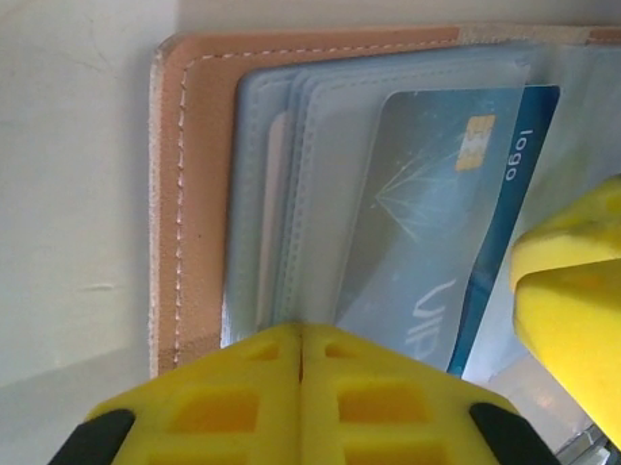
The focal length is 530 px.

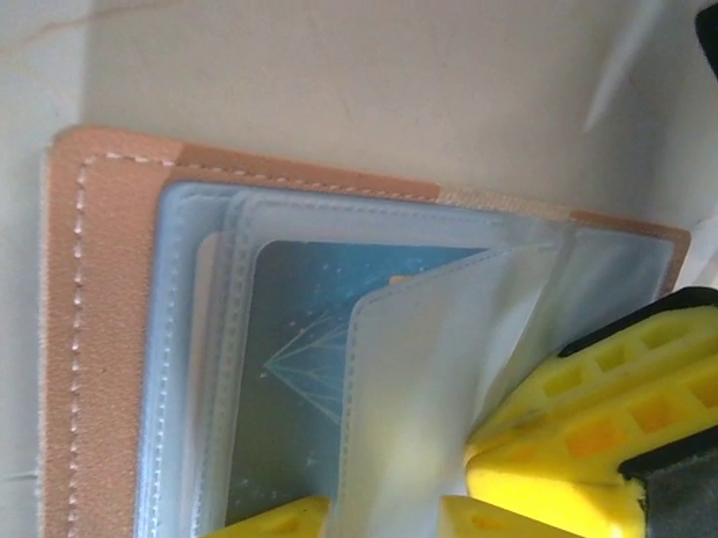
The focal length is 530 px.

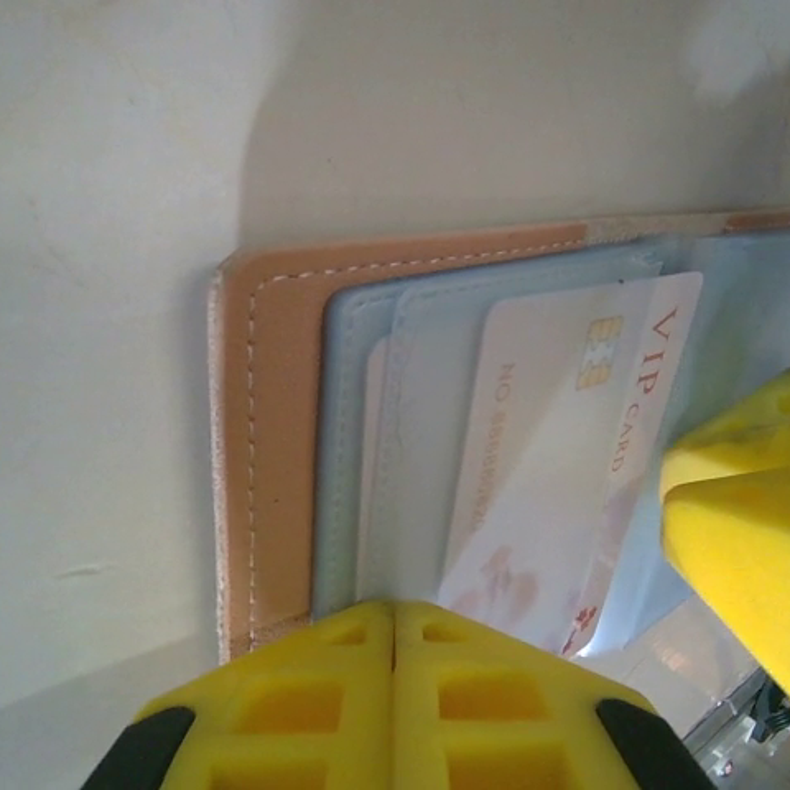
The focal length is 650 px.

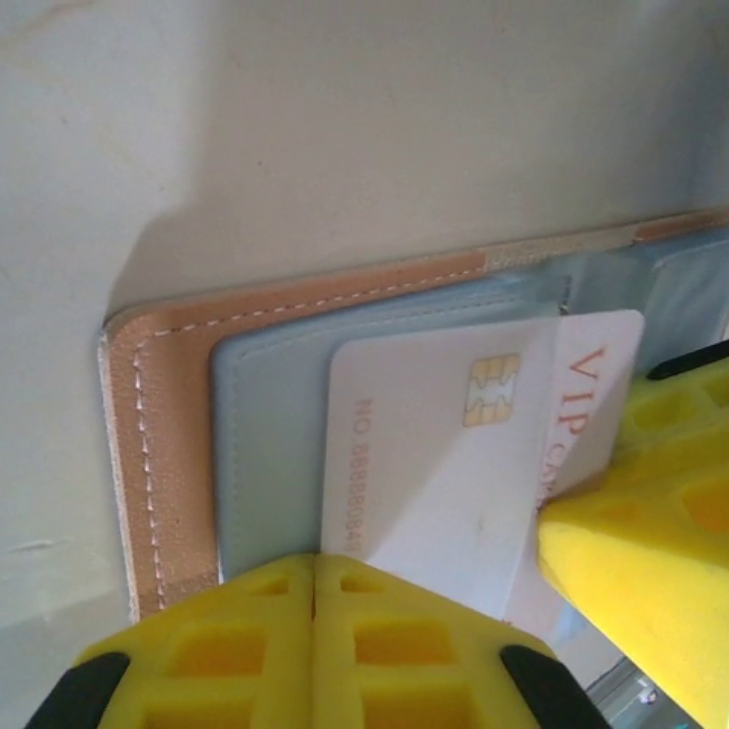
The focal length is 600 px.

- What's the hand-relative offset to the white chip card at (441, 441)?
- right 19 millimetres; up 23 millimetres; forward 7 millimetres
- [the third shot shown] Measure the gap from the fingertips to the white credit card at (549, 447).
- 38 millimetres
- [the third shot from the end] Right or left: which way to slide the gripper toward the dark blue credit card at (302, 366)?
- left
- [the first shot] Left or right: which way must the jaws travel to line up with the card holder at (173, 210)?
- left
